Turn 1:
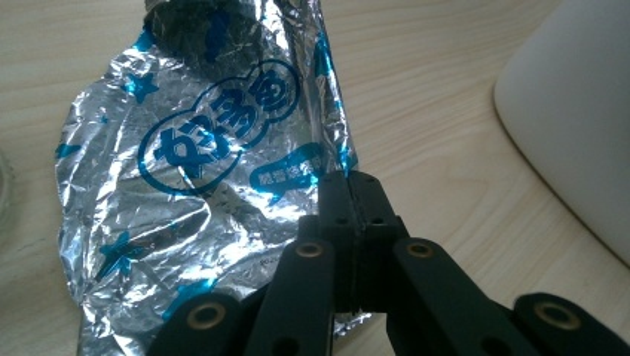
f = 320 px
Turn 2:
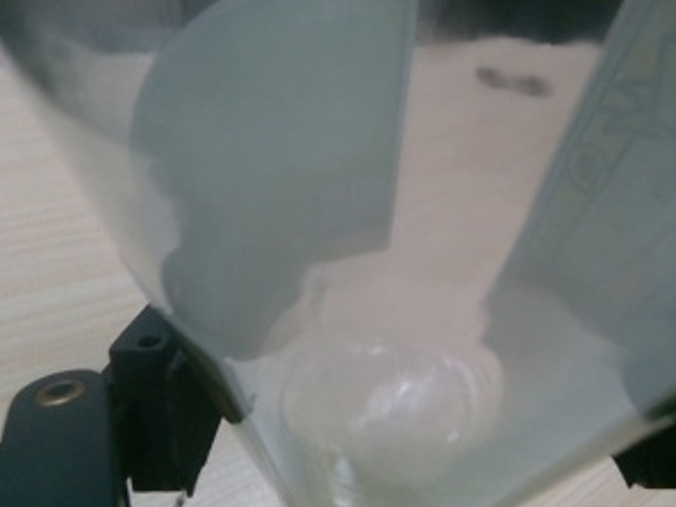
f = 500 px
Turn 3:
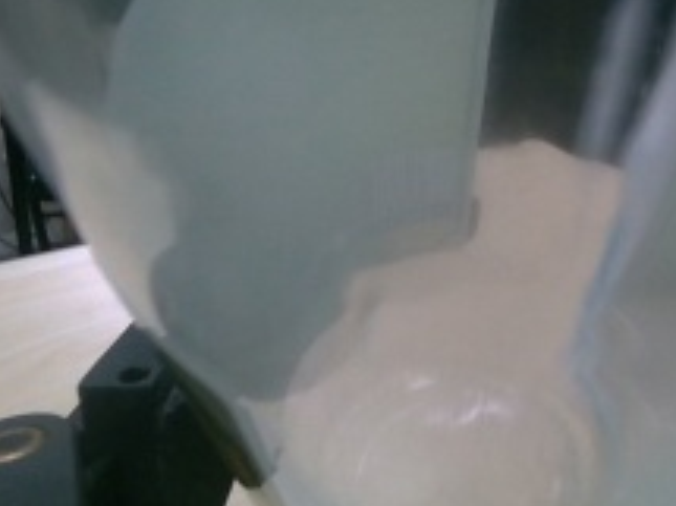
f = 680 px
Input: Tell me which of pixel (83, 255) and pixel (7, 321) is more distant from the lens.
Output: Pixel (83, 255)
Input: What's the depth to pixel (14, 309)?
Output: 43.7 centimeters
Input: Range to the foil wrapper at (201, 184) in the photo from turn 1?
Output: 10.1 centimeters
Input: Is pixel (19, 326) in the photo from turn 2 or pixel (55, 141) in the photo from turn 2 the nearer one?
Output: Pixel (19, 326) in the photo from turn 2
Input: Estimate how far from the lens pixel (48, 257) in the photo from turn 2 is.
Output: 23.3 centimeters
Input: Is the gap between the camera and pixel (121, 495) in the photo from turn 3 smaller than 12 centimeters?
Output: Yep
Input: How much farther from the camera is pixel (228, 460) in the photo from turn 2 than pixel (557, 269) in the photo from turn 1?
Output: 2.9 centimeters
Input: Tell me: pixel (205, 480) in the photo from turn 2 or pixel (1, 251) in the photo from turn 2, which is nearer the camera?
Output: Pixel (205, 480) in the photo from turn 2
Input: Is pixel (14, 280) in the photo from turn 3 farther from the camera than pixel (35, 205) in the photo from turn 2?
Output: Yep
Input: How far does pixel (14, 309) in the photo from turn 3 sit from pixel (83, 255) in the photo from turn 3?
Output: 6.6 centimeters
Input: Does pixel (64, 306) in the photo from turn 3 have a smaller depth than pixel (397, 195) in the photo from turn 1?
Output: Nope
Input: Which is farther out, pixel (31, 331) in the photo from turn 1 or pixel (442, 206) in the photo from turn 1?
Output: Pixel (442, 206) in the photo from turn 1
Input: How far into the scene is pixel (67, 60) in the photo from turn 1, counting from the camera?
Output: 13.6 centimeters
